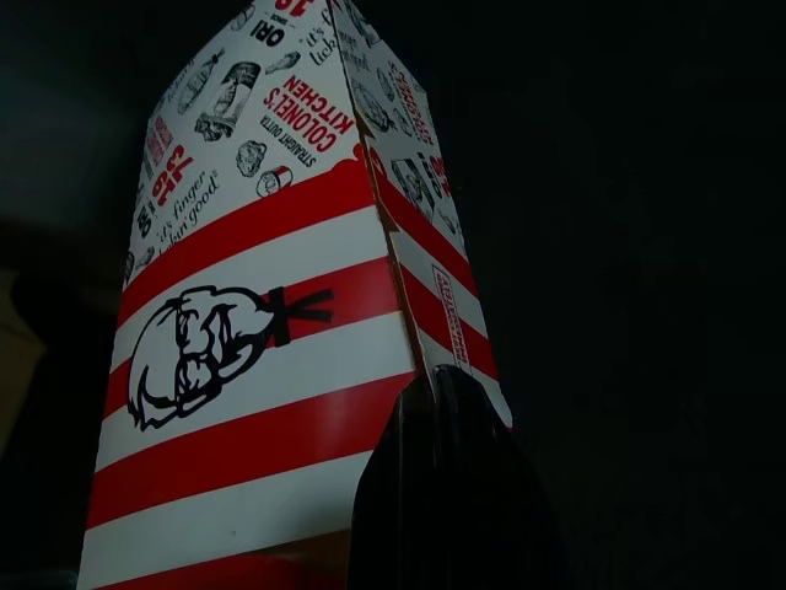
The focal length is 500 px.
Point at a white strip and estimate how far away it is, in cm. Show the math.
Location: (296, 504)
Edges: (217, 490), (232, 555)
Size in pixels = sqrt((232 - 217)^2 + (555 - 490)^2) = 67 px
Physical size: about 1.5 cm
Distance = focal length * physical size / size in pixels = 500 * 1.5 / 67 = 11.2 cm
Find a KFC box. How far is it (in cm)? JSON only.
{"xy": [299, 282], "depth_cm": 13.4}
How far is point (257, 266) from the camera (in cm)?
14.2
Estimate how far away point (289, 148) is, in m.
0.15
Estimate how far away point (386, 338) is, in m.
0.12
